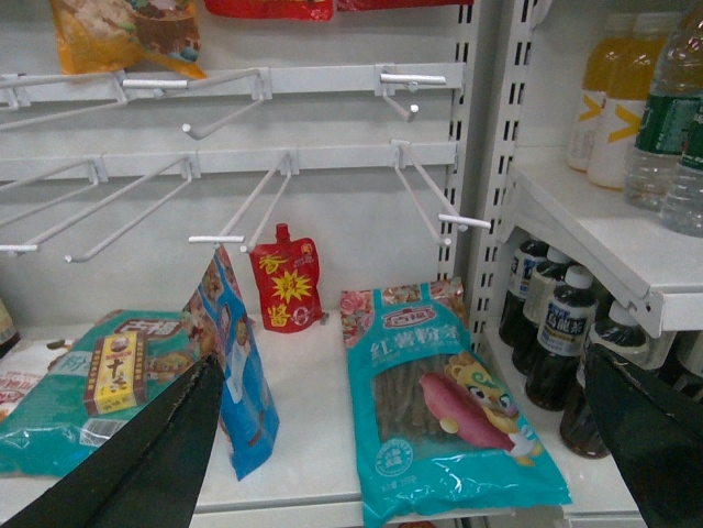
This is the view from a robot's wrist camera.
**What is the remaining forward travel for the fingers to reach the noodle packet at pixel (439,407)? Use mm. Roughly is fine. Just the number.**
272

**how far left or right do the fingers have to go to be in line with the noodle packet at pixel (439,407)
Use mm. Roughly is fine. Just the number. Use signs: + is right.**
+82

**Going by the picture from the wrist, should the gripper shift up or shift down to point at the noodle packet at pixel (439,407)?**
down

